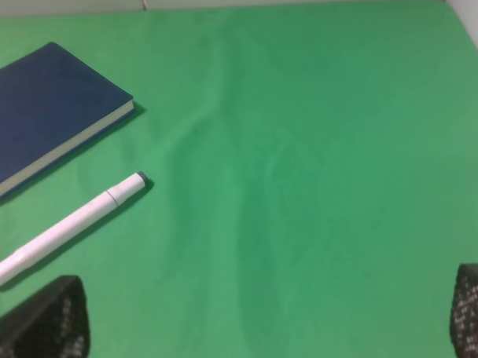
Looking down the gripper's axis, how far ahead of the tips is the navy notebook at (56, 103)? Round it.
Only counting the approach direction, the navy notebook at (56, 103) is forward of the fingertip plane by 39 centimetres.
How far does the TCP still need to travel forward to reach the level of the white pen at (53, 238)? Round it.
The approach-axis offset between the TCP and the white pen at (53, 238) is 25 centimetres.
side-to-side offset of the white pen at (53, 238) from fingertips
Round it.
The left/right displacement of the white pen at (53, 238) relative to the tool tip is 17 centimetres to the left.
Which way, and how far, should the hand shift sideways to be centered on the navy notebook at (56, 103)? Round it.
The arm's lateral step to align the jaws with the navy notebook at (56, 103) is 21 centimetres to the left.
